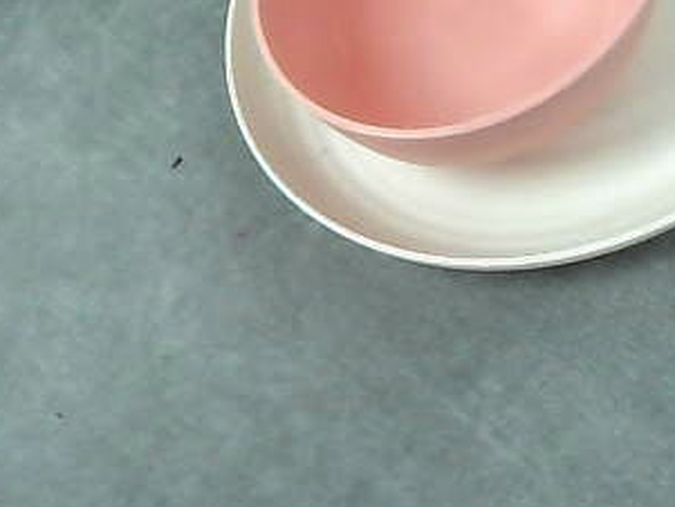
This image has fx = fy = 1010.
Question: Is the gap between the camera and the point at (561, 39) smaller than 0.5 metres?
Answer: yes

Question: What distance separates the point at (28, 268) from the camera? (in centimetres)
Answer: ~37.2 centimetres

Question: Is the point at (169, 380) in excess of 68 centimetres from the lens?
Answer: no

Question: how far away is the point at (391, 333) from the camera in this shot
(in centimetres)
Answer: ~31.1 centimetres

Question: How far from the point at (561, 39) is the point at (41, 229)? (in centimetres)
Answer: ~19.7 centimetres

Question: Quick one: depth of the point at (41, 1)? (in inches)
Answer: ~16.9 inches

